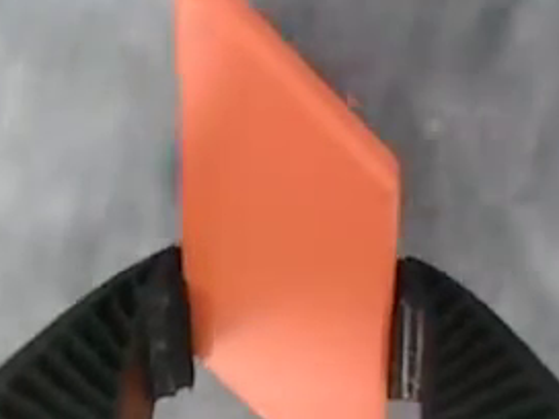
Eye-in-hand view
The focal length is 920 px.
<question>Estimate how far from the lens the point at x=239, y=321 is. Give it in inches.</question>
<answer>Around 4.7 inches.</answer>
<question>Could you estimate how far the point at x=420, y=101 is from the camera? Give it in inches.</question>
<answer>Somewhere near 4.8 inches.</answer>
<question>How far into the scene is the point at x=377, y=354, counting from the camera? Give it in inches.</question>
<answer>Estimated at 4.5 inches.</answer>
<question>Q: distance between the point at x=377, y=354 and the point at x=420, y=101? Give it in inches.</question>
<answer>It comes to 1.3 inches.</answer>
